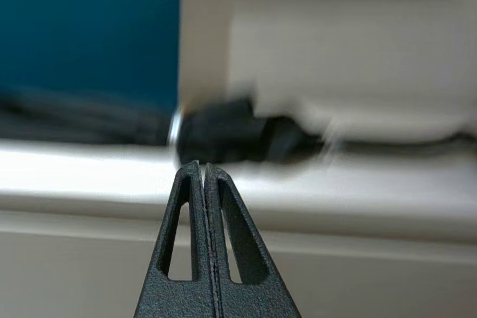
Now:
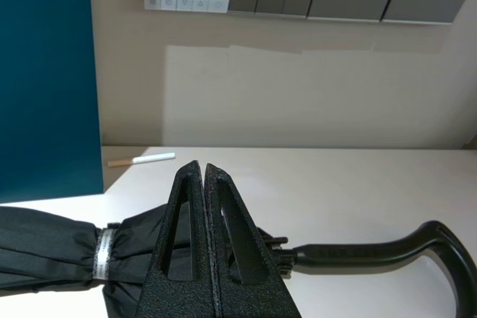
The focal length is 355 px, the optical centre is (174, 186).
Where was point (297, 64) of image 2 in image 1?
[338, 32]
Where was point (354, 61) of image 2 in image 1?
[389, 28]
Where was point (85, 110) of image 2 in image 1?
[169, 40]
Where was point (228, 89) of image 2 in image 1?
[281, 55]
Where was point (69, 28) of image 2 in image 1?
out of view
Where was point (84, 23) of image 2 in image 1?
out of view
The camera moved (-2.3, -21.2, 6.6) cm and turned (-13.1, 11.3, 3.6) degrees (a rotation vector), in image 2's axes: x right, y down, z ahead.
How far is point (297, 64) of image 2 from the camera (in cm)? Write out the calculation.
Match in image 1: (338, 32)
Lens distortion: small
Corrected for the turn = (338, 32) rotated by (13.1, -11.3, -3.6) degrees = (262, -70)
Shift in y = -70 - 64 = -134 px
Pixels from centre = -70 - 186 = -256 px
Depth = (focal length × move down - pixels from centre × move ahead) / shift = (355 × (-21.2) - (-256) × 6.6) / (-134) = (-7526 - (-1689.6)) / (-134) = -5836.4 / (-134) = 43.6 cm
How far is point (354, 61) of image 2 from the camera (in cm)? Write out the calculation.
Match in image 1: (389, 28)
Lens distortion: small
Corrected for the turn = (389, 28) rotated by (13.1, -11.3, -3.6) degrees = (312, -72)
Shift in y = -72 - 61 = -133 px
Pixels from centre = -72 - 186 = -258 px
Depth = (focal length × move down - pixels from centre × move ahead) / shift = (355 × (-21.2) - (-258) × 6.6) / (-133) = (-7526 - (-1702.8)) / (-133) = -5823.2 / (-133) = 43.8 cm
